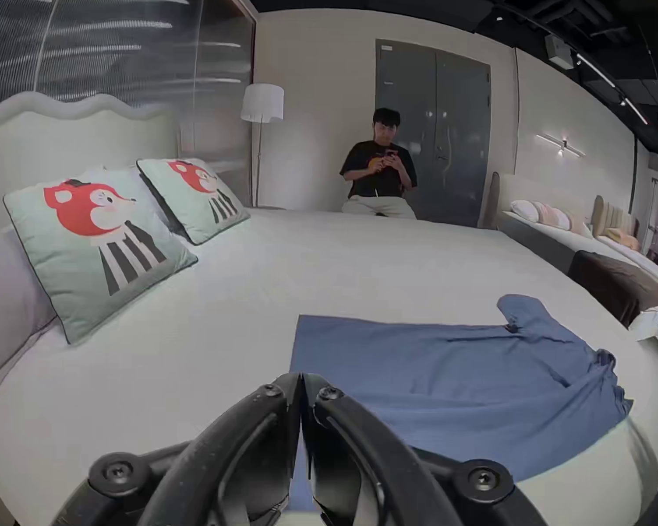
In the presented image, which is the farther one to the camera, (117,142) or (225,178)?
(225,178)

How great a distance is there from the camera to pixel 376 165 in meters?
1.653

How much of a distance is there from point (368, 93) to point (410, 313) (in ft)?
8.961

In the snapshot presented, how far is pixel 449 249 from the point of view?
2.932 feet

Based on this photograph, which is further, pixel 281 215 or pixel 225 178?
pixel 225 178

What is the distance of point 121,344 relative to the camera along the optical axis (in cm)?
31.4

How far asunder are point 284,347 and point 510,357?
0.404 m

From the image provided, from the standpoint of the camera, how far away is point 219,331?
1.285ft

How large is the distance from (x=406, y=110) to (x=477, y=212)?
152.5cm

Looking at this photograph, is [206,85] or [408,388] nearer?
[408,388]

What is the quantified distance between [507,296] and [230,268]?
745 mm

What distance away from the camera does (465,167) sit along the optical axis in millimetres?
2612

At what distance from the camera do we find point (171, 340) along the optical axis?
1.152 ft

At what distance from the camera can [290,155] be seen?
2623 millimetres

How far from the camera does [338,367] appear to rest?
0.345m

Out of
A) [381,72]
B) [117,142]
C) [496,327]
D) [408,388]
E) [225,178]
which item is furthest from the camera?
[381,72]

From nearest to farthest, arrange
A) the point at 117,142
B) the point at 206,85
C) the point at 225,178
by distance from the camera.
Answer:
the point at 117,142 → the point at 206,85 → the point at 225,178

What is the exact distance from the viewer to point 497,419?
24.8 cm

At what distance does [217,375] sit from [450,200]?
3.119 metres

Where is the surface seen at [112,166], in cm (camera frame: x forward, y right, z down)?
(72.8, -89.2, -42.1)

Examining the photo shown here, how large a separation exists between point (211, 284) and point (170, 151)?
43.36 inches

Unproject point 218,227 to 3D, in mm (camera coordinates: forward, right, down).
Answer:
(875, -414, -138)

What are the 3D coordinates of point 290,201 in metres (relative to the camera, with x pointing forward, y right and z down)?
(2.807, -0.436, -0.711)
